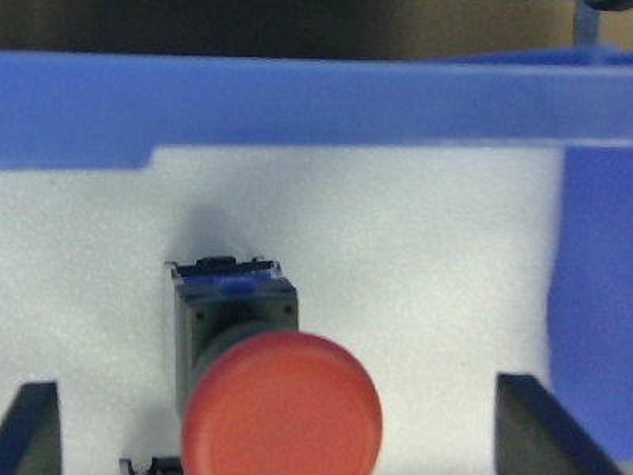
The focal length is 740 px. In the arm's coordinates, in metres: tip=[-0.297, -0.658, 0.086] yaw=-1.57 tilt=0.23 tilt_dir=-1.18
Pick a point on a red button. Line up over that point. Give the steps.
Red button: at (284, 423)
Where the gripper would land: (269, 392)
Error right in the image ≈ 0.004 m
Error up in the image ≈ -0.008 m
Image right, in the arm's axes = (cos(yaw), sin(yaw)) = (cos(-1.57), sin(-1.57)) = (0.001, -1.000)
Image up, in the arm's axes = (-sin(yaw), cos(yaw)) = (1.000, 0.001)
Move = error right × image right + error up × image up = 0.004 × (0.001, -1.000) + (-0.008) × (1.000, 0.001) = (-0.008, -0.004) m
New position = tip + move = (-0.297, -0.658) + (-0.008, -0.004) = (-0.305, -0.662) m
Distance to move = √((-0.008)² + (-0.004)²) = 0.009 m
Already lined up (within 0.02 m)? 0.009 < 0.02, so yes
